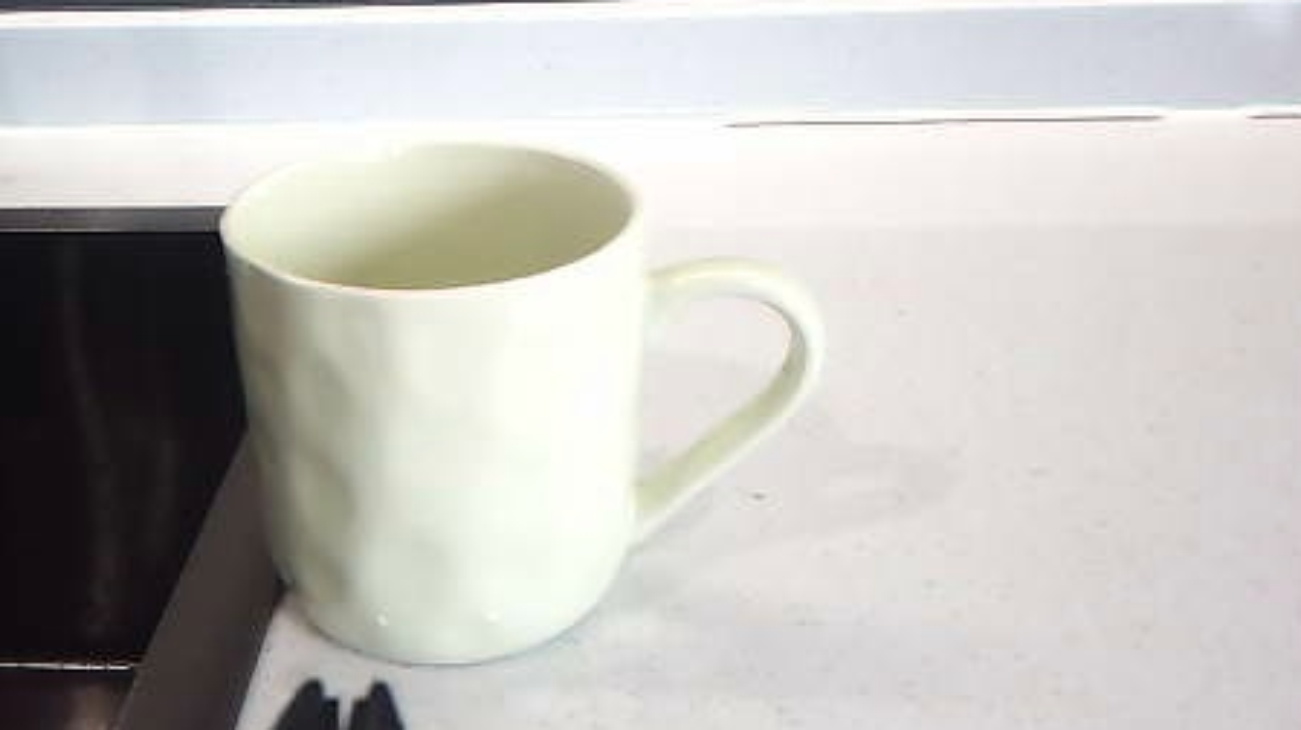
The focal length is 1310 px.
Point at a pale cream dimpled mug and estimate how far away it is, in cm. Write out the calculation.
Location: (453, 395)
Endpoints: (251, 429), (825, 352)
Apparent size = √((825 − 251)² + (429 − 352)²) = 579 px
Actual size ≈ 12.4 cm
Distance = focal length × actual size / apparent size = 1310 × 12.4 / 579 = 28.1 cm
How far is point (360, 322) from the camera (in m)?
0.252
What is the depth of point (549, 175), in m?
0.310
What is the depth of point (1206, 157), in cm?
54.5
